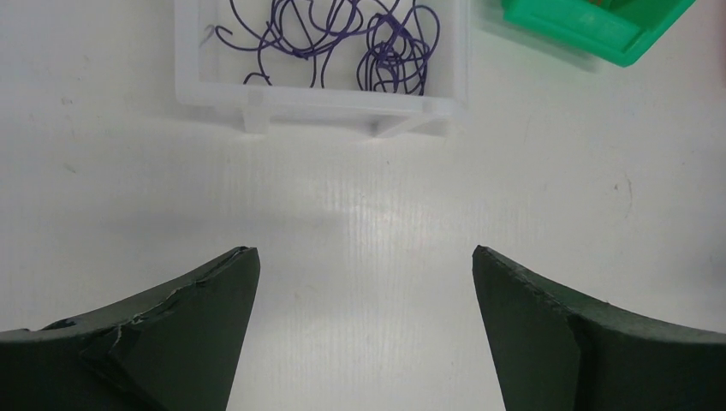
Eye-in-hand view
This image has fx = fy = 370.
[request] Give the distance from the end effector fingertips to the green bin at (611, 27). Report lengths in centimeters.
[reply] 27.3 centimetres
